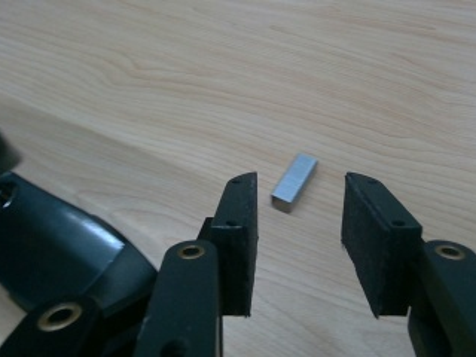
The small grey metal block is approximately 1.4 centimeters in width.
